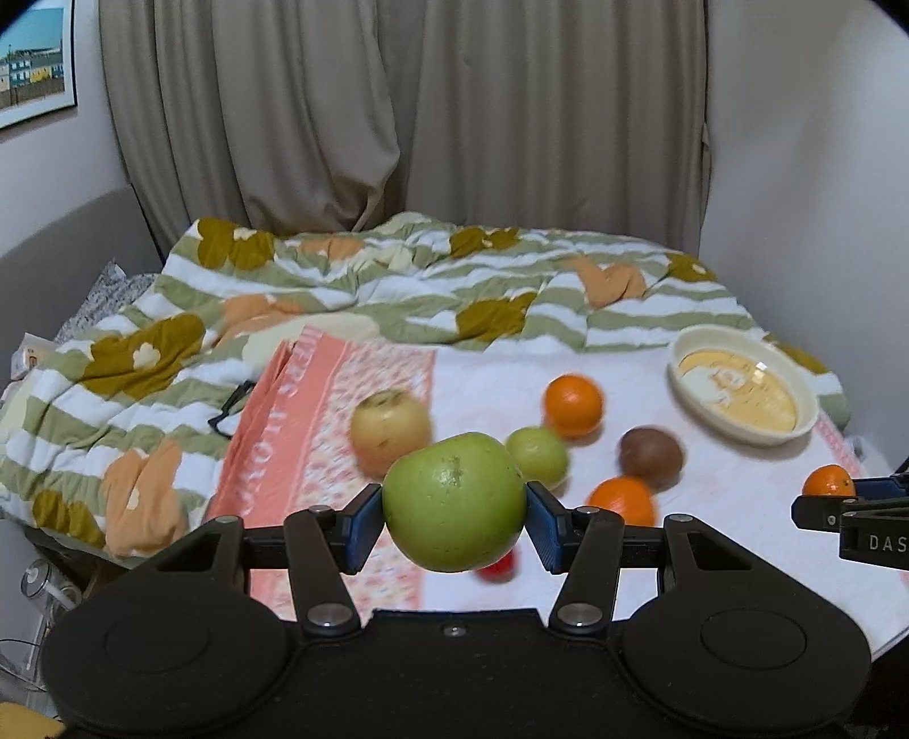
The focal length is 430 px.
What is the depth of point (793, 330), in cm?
88.0
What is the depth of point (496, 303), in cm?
90.0
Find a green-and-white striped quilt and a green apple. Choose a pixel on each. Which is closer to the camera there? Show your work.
Green-and-white striped quilt: pixel (115, 457), depth ≈ 61.0 cm
Green apple: pixel (453, 498), depth ≈ 12.6 cm
Depths: 12.6 < 61.0
Closer to the camera: green apple
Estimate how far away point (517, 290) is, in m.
0.974
